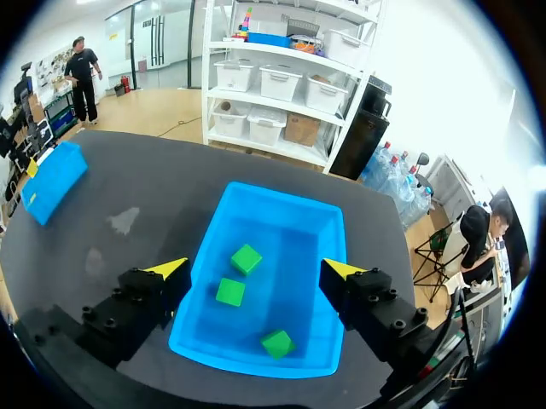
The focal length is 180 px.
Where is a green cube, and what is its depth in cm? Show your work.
Location: (245, 260)
Edges: (237, 252), (255, 267)
Apparent size = sqrt((255 - 237)^2 + (267 - 252)^2) = 23 px
Actual size: about 3.1 cm
Depth = focal length * actual size / apparent size = 180 * 3.1 / 23 = 24.3 cm
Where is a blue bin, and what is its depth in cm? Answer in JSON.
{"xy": [294, 232], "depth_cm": 29.0}
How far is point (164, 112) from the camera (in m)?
1.976
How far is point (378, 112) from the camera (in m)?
1.121
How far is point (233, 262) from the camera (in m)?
0.230
